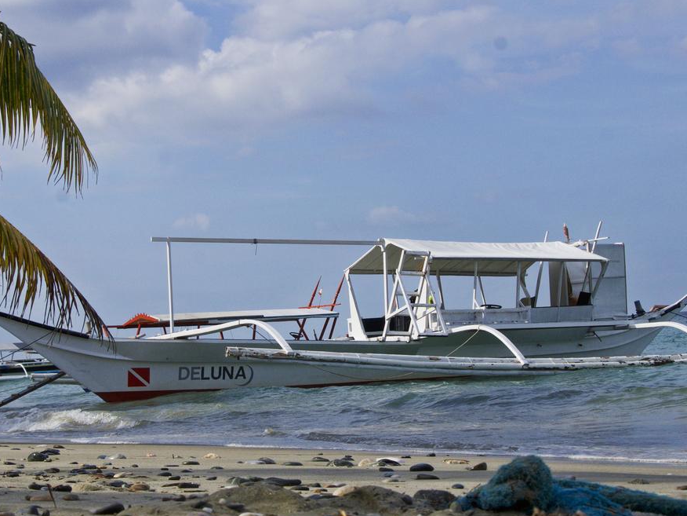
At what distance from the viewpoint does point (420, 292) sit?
19898mm

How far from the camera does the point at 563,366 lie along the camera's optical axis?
16943 mm

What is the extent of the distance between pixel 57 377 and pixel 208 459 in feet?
35.6

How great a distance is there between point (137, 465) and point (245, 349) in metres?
9.28

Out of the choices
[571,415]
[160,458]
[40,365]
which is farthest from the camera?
[40,365]

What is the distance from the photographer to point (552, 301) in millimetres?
21968

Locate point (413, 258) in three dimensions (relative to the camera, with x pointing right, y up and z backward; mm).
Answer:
(1625, -1, -20627)

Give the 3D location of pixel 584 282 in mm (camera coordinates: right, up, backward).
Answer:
(5838, -591, -21738)

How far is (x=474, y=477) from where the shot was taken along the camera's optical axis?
6.24 metres

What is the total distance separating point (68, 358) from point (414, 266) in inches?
329

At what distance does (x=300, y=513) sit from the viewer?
13.4ft

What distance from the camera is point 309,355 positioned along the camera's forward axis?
1699cm

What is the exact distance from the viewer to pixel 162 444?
10.9 meters

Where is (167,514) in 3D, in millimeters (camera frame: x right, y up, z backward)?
(-783, -1141, -3890)

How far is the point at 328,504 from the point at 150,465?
3.94m

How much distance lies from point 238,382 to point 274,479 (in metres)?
12.2

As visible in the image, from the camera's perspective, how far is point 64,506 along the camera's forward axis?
4.51m

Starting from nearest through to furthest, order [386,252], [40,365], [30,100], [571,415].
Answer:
1. [30,100]
2. [571,415]
3. [386,252]
4. [40,365]

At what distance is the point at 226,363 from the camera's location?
58.0 feet

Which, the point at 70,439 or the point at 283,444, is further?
the point at 70,439

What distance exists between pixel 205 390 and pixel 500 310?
691 centimetres

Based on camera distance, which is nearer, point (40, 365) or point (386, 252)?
point (386, 252)

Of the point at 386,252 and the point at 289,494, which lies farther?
the point at 386,252
